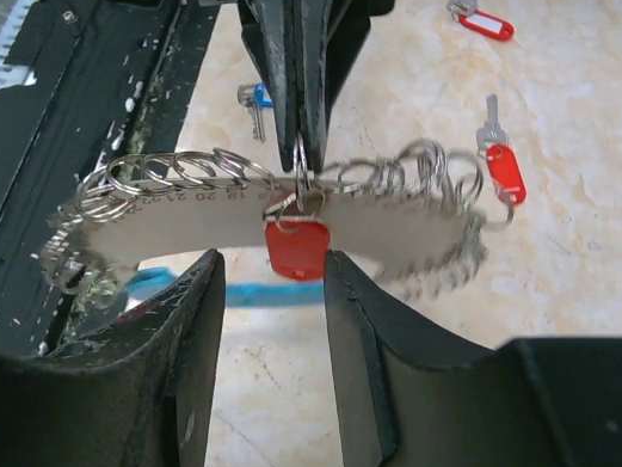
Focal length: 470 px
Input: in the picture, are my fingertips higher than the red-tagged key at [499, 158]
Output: No.
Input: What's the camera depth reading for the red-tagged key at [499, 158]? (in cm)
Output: Maybe 34.9 cm.
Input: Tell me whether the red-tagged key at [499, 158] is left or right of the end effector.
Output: That's right.
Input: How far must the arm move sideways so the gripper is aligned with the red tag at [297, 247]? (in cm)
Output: From here, 0.7 cm to the right.
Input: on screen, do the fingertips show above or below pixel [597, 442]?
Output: The fingertips appear above pixel [597, 442] in the picture.
